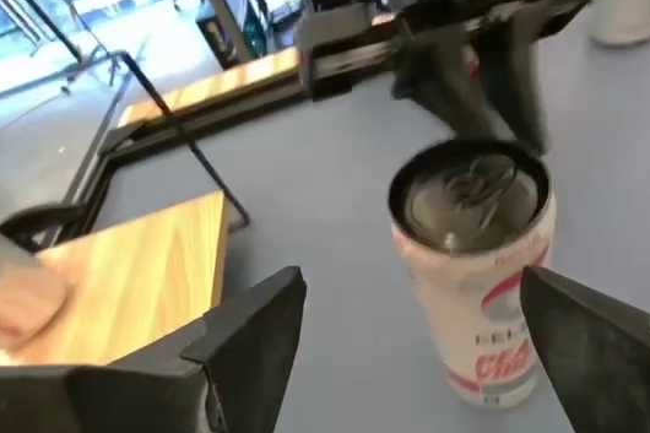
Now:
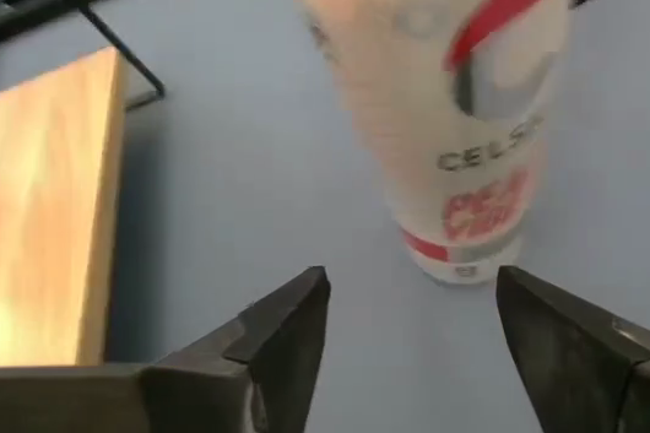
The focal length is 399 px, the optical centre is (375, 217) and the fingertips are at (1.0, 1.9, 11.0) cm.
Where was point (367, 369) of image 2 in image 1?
out of view
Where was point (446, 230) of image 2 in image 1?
[478, 374]
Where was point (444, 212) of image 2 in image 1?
[477, 364]
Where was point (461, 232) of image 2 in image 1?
[488, 375]
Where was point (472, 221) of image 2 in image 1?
[496, 369]
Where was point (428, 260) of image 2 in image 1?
[465, 391]
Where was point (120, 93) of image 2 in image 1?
[225, 229]
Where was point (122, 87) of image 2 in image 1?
[225, 224]
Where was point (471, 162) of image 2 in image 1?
[496, 340]
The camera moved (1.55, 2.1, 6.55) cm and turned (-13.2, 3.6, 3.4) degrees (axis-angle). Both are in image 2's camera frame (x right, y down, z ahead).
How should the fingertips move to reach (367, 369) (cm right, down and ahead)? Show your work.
In image 1: out of view, so can't triangulate
Depth ≈ 17.4 cm
Right of the camera = (x - centre x) × depth / focal length = (367 - 375) × 17.4 / 399 = -0.3 cm
Down from the camera = (y - centre y) × depth / focal length = (369 - 217) × 17.4 / 399 = 6.6 cm
Offset = (right, down, depth) - fingertips = (-0.3, 6.6, 17.4) - (1.0, 1.9, 11.0) = (-1.3, 4.7, 6.4) cm
Between the fingers? no
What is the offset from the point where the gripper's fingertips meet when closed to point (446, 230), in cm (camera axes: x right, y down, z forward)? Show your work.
In image 1: (478, 374)
Lens distortion: small
With the camera's turn undone = (478, 374) rotated by (13.2, -3.6, -3.4) degrees = (452, 269)
Parallax in y = 269 - 230 = 39 px
Pixels from centre = 269 - 217 = 52 px
Depth = (focal length × move down - pixels from centre × move ahead) / parallax = (399 × 2.1 - 52 × 6.55) / 39 = (837.9 - 340.6) / 39 = 497.3 / 39 = 12.8 cm
Right of the camera = (x - centre x) × depth / focal length = (446 - 375) × 12.8 / 399 = 2.3 cm
Down from the camera = (y - centre y) × depth / focal length = (230 - 217) × 12.8 / 399 = 0.4 cm
Offset = (right, down, depth) - fingertips = (2.3, 0.4, 12.8) - (1.0, 1.9, 11.0) = (1.3, -1.5, 1.8) cm
Between the fingers? no
